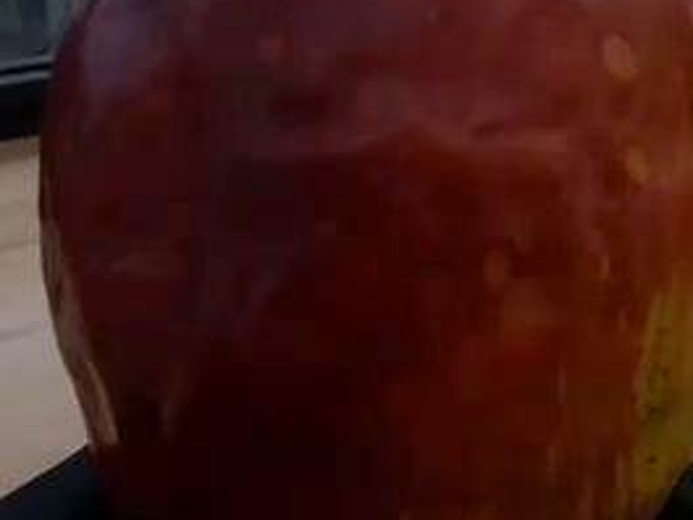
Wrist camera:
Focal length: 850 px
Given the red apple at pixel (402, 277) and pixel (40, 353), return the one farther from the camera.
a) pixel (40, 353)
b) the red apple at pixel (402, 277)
a
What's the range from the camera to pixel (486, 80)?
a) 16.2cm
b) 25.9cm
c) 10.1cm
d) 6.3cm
d
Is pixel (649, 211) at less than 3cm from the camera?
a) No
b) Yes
a
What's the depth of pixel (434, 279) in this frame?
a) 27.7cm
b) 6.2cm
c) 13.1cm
b
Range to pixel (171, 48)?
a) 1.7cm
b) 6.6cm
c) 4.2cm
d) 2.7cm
b
